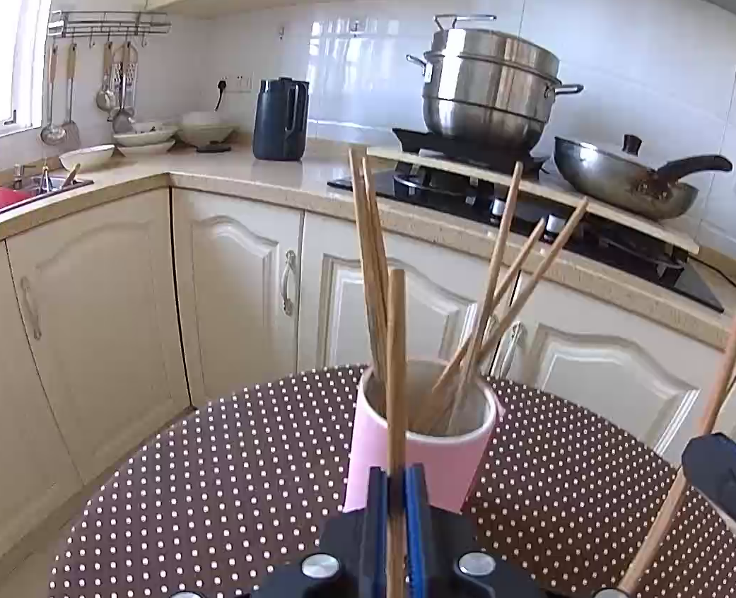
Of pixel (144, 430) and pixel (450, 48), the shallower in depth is pixel (450, 48).
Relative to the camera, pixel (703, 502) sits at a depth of 302 mm.
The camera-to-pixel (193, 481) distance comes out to 292 mm.
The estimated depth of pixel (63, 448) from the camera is 825 mm.
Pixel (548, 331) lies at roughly 663 mm from the camera.
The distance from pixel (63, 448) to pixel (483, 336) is 1043 mm.
